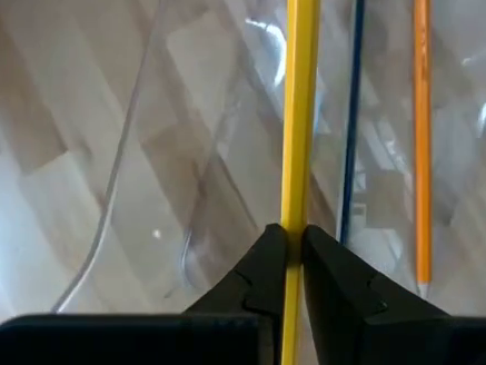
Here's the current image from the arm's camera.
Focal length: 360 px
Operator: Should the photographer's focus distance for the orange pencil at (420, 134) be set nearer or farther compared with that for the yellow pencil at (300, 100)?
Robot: farther
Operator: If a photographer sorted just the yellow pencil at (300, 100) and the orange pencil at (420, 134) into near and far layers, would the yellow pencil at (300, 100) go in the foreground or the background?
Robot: the foreground
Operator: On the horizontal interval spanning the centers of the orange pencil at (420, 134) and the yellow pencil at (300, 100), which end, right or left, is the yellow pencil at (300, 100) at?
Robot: left
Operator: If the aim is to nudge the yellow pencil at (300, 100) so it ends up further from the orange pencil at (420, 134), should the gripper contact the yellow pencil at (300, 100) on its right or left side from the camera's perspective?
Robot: right
